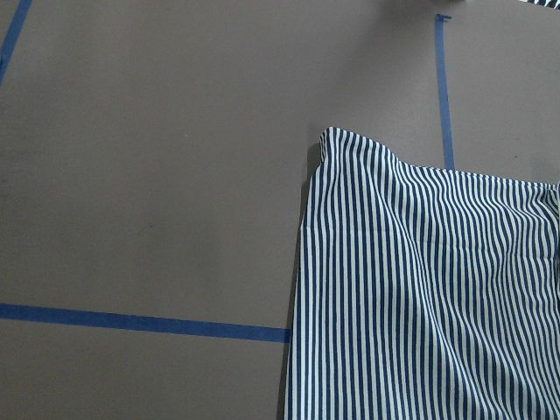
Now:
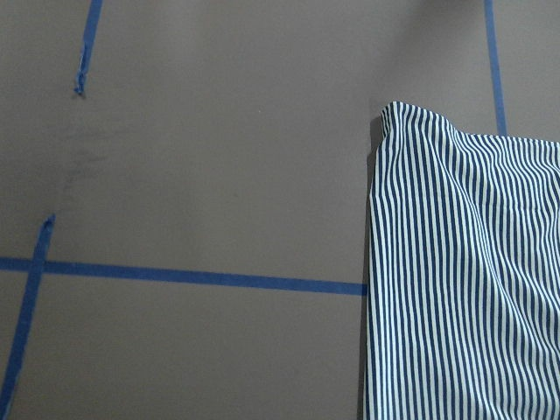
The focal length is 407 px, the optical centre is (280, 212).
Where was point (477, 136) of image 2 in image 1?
[422, 168]
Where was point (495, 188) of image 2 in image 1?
[438, 225]
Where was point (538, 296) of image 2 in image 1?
[483, 347]
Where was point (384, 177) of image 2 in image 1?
[317, 207]
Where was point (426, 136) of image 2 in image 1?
[364, 165]
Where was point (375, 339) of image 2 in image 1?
[295, 392]
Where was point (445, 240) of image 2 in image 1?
[380, 279]
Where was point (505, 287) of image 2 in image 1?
[446, 335]
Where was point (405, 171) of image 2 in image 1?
[340, 202]
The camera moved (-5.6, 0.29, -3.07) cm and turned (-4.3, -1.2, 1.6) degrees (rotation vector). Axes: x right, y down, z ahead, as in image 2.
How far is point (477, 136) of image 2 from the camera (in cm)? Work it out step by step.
In image 1: (422, 168)
Lens distortion: small
Without the rotation = (422, 168) rotated by (4.3, 1.2, -1.6) degrees = (432, 132)
Parallax in x = 432 - 477 = -45 px
Pixels from centre = 432 - 280 = 152 px
Depth = (focal length * move right - pixels from centre * move ahead) / parallax = (407 * (-5.6) - 152 * (-3.07)) / (-45) = (-2279.2 - (-466.64)) / (-45) = -1812.56 / (-45) = 40.3 cm
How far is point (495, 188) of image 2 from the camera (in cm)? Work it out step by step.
In image 1: (438, 225)
Lens distortion: small
Without the rotation = (438, 225) rotated by (4.3, 1.2, -1.6) degrees = (448, 190)
Parallax in x = 448 - 495 = -47 px
Pixels from centre = 448 - 280 = 168 px
Depth = (focal length * move right - pixels from centre * move ahead) / parallax = (407 * (-5.6) - 168 * (-3.07)) / (-47) = (-2279.2 - (-515.76)) / (-47) = -1763.44 / (-47) = 37.5 cm
